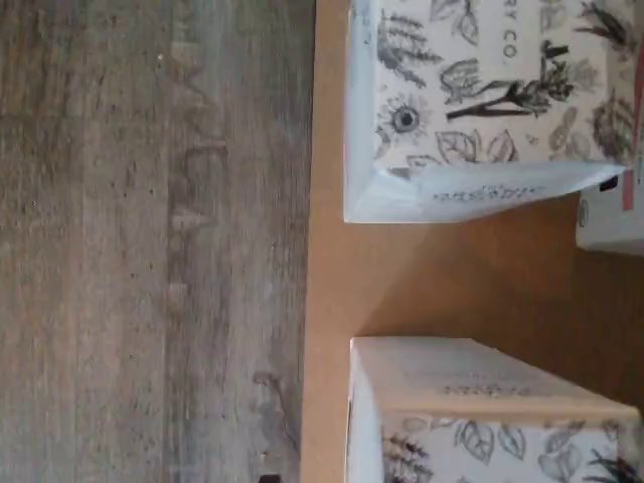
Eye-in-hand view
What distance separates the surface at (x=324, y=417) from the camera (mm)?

Approximately 329mm

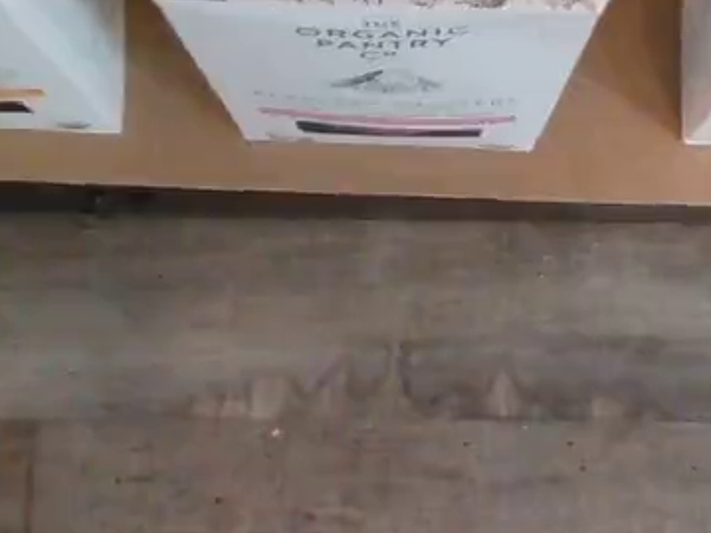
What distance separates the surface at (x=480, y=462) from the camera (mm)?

Approximately 549mm

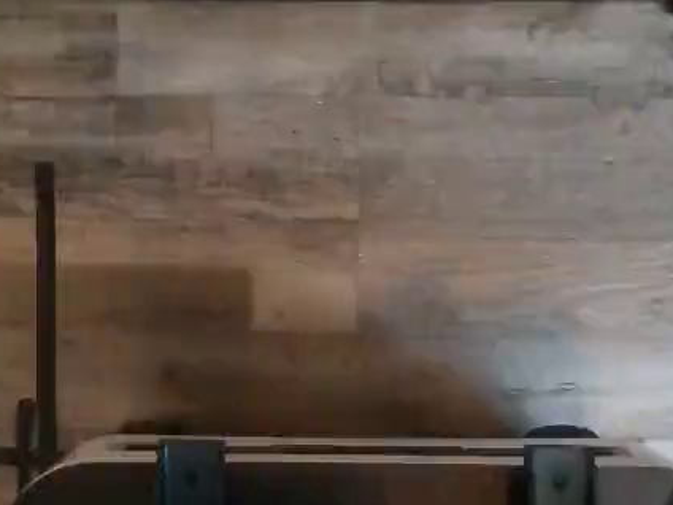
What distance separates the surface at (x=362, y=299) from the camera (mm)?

Approximately 966mm

